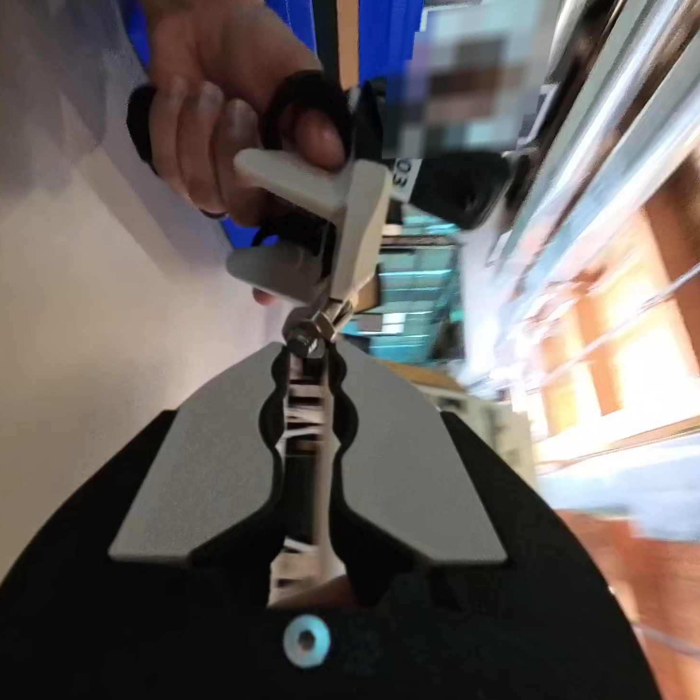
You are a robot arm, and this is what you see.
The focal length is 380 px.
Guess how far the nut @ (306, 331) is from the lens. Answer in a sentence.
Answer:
The nut @ (306, 331) lies at roughly 0.13 meters from the camera.
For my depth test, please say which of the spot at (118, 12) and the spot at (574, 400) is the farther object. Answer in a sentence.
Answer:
Between the spot at (118, 12) and the spot at (574, 400), the more distant from the lens is the spot at (574, 400).
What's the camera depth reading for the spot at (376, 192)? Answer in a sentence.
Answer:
By my estimate, the spot at (376, 192) is 0.15 meters from the camera.
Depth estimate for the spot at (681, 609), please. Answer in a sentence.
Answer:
The scene depth at the spot at (681, 609) is 3.35 meters.
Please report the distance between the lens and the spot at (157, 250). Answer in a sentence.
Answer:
Along the camera's viewing axis, the spot at (157, 250) is 0.29 meters out.
